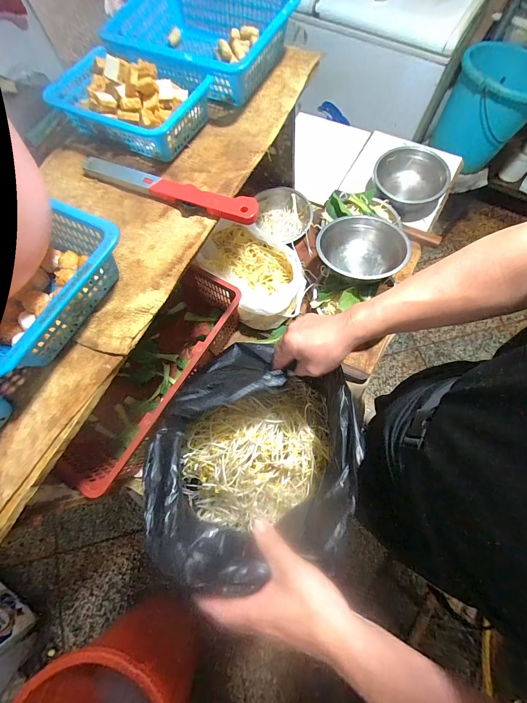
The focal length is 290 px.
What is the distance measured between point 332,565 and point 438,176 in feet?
3.265

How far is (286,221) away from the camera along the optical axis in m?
0.818

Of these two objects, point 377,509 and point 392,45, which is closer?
point 377,509

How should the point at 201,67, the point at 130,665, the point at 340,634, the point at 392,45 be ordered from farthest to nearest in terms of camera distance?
the point at 392,45 > the point at 130,665 > the point at 201,67 > the point at 340,634

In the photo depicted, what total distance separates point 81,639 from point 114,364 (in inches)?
56.47

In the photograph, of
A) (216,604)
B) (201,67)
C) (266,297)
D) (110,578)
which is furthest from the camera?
(110,578)

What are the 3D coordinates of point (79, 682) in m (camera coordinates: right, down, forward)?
(-0.592, 1.063, 0.954)

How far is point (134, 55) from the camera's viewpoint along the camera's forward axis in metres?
0.477

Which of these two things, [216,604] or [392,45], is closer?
[216,604]

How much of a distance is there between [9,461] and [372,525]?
17.07 inches

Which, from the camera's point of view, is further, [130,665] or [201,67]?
[130,665]

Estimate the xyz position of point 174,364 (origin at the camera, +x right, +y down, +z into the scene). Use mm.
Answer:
(-212, 30, 696)

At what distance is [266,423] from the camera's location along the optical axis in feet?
1.771

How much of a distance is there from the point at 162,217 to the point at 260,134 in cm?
22.0

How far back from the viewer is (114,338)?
364 mm

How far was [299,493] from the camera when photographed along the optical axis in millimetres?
539

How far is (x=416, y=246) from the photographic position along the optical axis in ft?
2.380

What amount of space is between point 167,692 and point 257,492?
67.0cm

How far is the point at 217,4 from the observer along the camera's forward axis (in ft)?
1.763

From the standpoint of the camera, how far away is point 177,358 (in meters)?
0.701

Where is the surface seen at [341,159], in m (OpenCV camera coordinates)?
(0.305, -0.749, 1.122)

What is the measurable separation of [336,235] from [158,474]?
23.53 inches

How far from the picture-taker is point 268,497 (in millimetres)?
544
